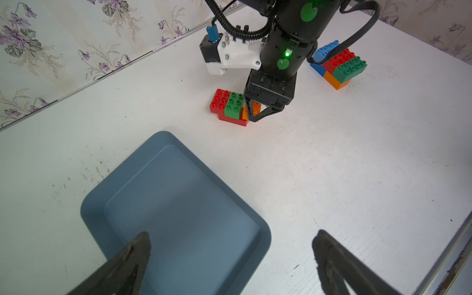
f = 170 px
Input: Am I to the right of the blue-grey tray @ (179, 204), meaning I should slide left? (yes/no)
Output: Yes
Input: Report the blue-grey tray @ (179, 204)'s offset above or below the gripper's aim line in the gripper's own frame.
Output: Move the gripper 13.6 centimeters down.
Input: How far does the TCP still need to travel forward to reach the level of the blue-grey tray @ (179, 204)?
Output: About 16.0 centimeters, forward only.
